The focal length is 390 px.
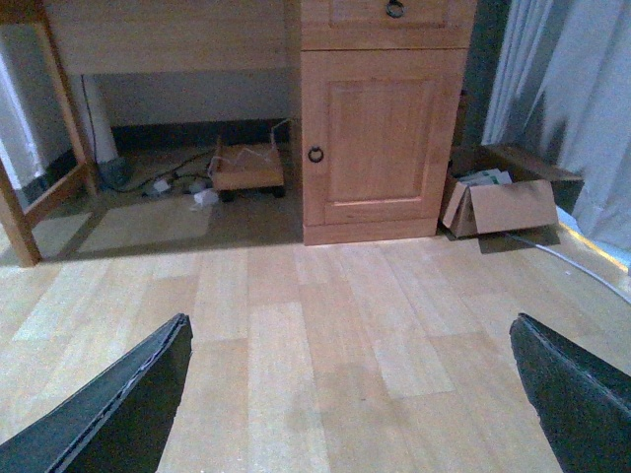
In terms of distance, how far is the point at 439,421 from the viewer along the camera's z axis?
2.192ft

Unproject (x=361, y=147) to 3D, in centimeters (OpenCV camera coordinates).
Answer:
(12.1, -24.9, 104.3)

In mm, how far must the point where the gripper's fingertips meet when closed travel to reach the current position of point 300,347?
747

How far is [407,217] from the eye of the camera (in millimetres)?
1165

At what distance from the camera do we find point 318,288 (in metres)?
0.984

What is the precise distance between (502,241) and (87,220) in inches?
52.35

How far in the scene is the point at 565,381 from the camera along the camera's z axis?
3.19 inches

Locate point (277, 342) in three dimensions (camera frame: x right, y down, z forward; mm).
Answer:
(-81, 214, 830)

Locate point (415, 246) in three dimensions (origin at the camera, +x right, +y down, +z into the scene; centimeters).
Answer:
(28.9, 1.6, 113.9)

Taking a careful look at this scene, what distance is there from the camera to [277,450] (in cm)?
62.6

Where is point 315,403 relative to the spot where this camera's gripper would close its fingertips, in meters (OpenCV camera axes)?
(-0.009, 0.269, 0.601)

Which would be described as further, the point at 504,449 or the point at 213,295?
the point at 213,295

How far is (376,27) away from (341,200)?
0.440 meters

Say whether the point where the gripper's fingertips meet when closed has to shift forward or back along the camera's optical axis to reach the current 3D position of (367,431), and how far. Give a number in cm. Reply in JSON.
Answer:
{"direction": "forward", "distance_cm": 55.4}

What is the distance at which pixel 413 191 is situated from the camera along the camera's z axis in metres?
1.127

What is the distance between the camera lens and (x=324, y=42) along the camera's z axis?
2.959 ft

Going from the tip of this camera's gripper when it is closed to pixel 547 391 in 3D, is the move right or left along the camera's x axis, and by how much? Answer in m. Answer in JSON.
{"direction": "right", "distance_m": 0.044}

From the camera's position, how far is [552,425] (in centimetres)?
8.5

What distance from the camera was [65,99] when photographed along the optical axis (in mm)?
1321

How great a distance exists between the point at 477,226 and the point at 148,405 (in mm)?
1113

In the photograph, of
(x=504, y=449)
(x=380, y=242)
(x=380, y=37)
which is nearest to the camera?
(x=504, y=449)

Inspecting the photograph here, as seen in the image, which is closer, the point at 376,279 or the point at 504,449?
the point at 504,449

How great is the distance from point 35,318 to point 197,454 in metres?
0.572

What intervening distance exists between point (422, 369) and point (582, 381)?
0.745 metres

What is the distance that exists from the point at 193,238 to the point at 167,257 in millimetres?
110

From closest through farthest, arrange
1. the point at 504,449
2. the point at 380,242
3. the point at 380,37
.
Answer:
the point at 504,449, the point at 380,37, the point at 380,242
